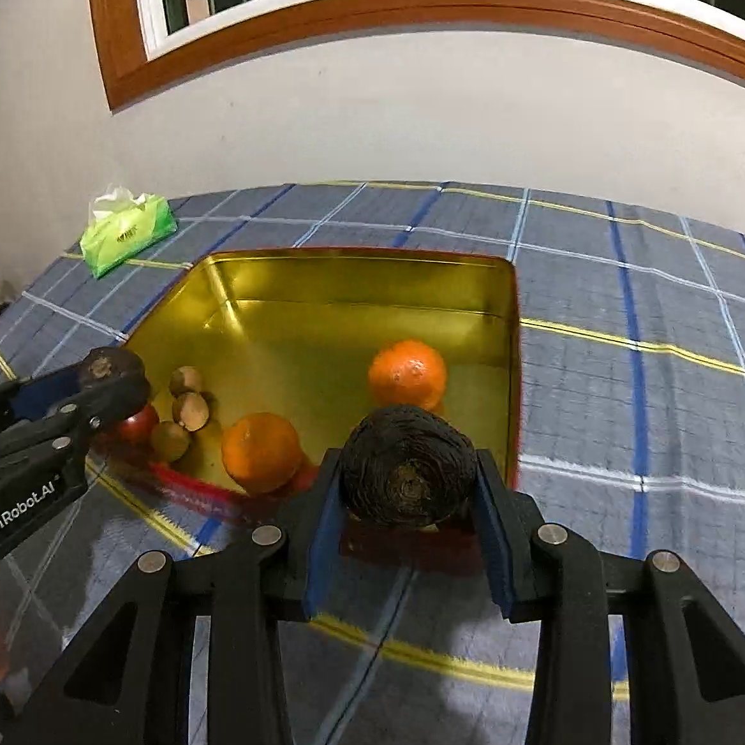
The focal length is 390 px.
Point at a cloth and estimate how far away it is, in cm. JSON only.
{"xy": [715, 409], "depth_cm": 19.9}
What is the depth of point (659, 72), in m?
0.352
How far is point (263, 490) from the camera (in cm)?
17.1
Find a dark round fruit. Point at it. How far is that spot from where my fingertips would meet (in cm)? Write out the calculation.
Where the fingertips would meet: pixel (411, 468), depth ≈ 12.9 cm
Dark round fruit: pixel (407, 469), depth ≈ 10.2 cm
Ahead = object depth - fingertip depth = 10.2 - 12.9 = -2.7 cm
Right of the fingertips ≈ -0.1 cm
Down from the fingertips ≈ -0.7 cm
Distance = √(ahead² + right² + down²) = √((-2.7)² + (-0.1)² + (-0.7)²) = 2.8 cm
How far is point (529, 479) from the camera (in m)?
0.185
